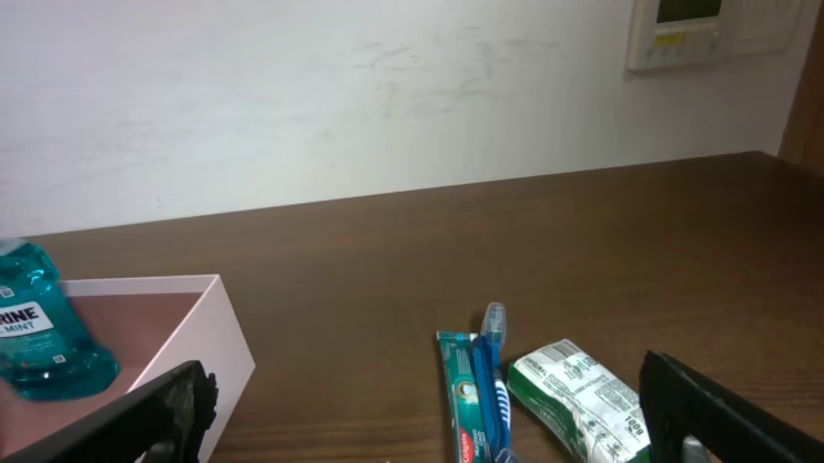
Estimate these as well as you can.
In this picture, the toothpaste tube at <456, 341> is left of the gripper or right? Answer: I'd say right.
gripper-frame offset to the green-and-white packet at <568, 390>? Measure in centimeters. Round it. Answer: You'd move 10 centimeters to the right, 12 centimeters down and 12 centimeters forward.
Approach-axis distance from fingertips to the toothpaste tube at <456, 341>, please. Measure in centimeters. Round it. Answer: I'd say 19 centimeters.
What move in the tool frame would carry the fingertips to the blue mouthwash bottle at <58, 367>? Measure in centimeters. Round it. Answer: The fingertips will meet the blue mouthwash bottle at <58, 367> after a gripper-frame move of 26 centimeters to the left, 15 centimeters down and 17 centimeters forward.
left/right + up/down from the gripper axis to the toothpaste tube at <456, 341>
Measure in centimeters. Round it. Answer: The in-plane displacement from the gripper axis to the toothpaste tube at <456, 341> amounts to 4 centimeters to the right and 14 centimeters down.
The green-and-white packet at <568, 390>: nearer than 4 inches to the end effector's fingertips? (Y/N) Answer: N
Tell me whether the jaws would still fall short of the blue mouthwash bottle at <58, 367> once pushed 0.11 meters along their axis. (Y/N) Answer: Y
